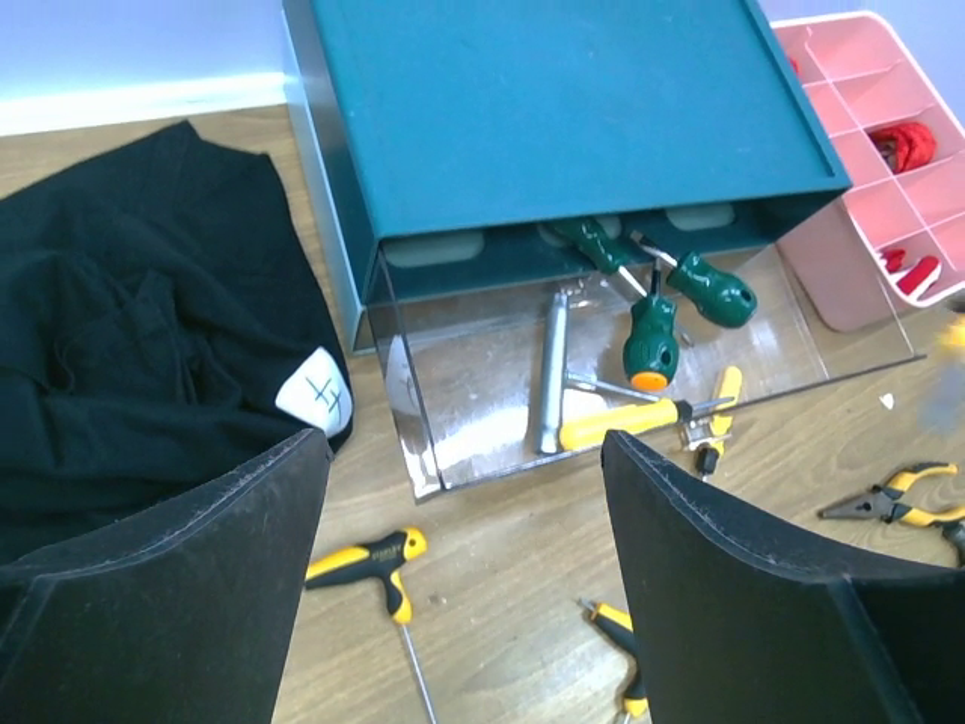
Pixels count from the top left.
Prompt: The drawer at 454,377 vs the yellow-black T-handle driver at 368,557, closer to tool tip?
Response: The drawer is nearer.

Prompt: Determine the left-right offset of the black cloth at 137,334 from the fingertips.
Response: 18.8 centimeters left, approximately.

Prompt: How deep is the black cloth at 137,334 relative to the fingertips, in the gripper's pointing direction?
Response: The black cloth at 137,334: 14.4 centimeters.

